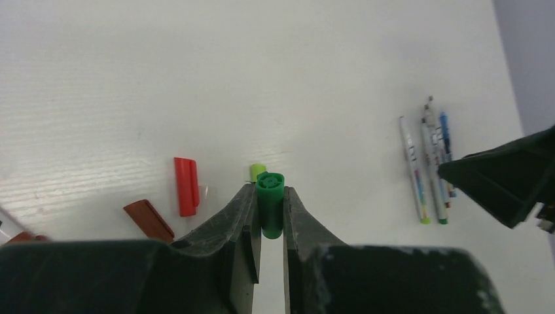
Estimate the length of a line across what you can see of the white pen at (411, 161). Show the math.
Physical size ~ 13.0 cm
Opposite edges: (402, 116), (425, 223)
Size in pixels = sqrt((425 - 402)**2 + (223 - 116)**2) = 109 px
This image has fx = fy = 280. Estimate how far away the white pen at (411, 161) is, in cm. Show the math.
Distance = focal length * physical size / size in pixels = 280 * 13.0 / 109 = 33.4 cm
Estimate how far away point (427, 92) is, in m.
0.377
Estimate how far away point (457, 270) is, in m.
0.031
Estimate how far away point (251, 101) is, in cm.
23.8
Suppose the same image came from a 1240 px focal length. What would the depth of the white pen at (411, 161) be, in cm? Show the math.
Distance = focal length * physical size / size in pixels = 1240 * 13.0 / 109 = 147.9 cm
